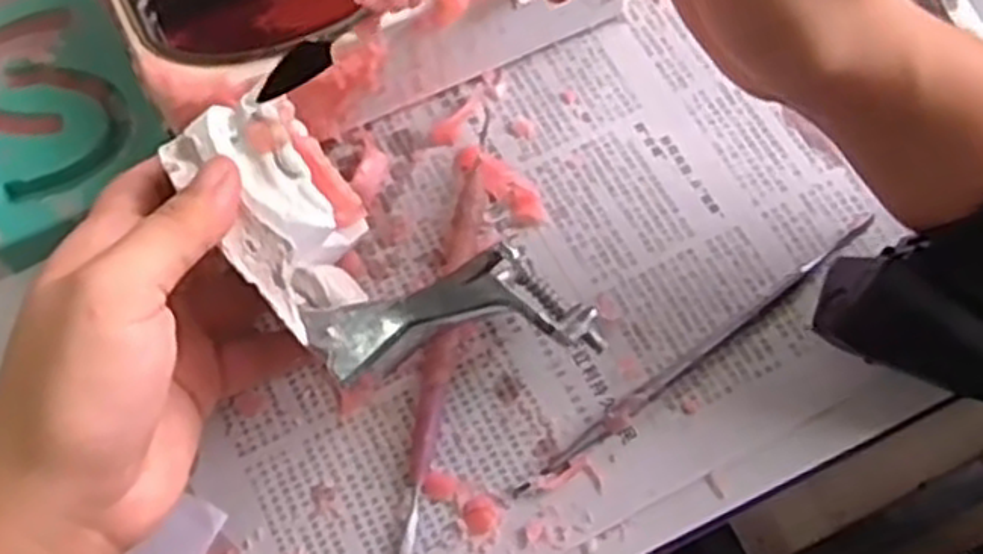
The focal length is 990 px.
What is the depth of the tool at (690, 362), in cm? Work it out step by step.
Edge pixels: (535, 488), (861, 220)
Actual span parallel to the image plane ≈ 15.0 cm
Span in pixels = √((861 - 535)² + (488 - 220)²) = 422 px
Depth = focal length · actual span / span in pixels = 990 · 15.0 / 422 = 35.2 cm
